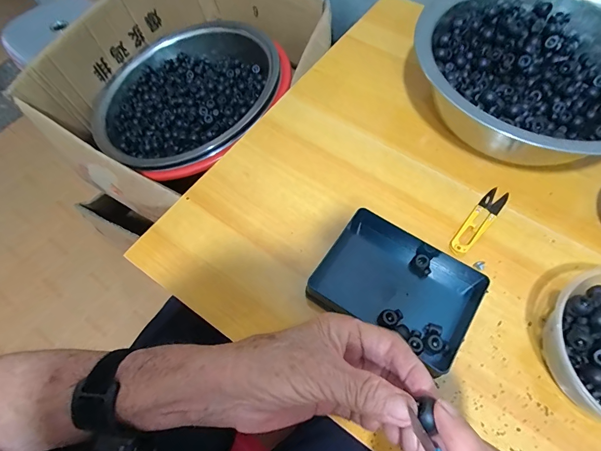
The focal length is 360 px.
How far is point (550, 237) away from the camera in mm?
399

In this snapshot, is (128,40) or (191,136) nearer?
(191,136)

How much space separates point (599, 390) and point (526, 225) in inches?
6.86

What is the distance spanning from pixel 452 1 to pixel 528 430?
0.47m

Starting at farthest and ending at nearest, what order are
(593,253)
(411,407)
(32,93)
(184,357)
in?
(32,93)
(593,253)
(184,357)
(411,407)

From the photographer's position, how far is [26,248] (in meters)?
0.94

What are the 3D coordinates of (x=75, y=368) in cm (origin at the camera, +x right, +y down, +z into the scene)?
(-15.8, 10.0, 25.1)

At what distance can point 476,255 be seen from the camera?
15.30 inches

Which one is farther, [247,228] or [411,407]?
[247,228]

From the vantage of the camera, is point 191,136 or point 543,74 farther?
point 191,136

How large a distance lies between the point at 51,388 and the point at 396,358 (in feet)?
0.77

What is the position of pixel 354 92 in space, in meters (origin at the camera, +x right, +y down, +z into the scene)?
(0.073, -0.182, 0.494)

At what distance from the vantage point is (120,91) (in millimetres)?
666

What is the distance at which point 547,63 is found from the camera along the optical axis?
47.3 centimetres

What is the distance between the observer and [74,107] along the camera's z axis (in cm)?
60.0

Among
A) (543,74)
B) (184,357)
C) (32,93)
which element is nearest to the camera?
(184,357)

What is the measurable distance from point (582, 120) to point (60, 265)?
42.87 inches

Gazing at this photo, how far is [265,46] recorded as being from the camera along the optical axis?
589 mm

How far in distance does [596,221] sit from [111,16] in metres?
0.78

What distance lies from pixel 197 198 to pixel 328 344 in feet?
0.87

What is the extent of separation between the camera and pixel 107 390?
235 millimetres

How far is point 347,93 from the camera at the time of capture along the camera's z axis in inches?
19.41

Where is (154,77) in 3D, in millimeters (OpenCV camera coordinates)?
(-277, -279, 680)
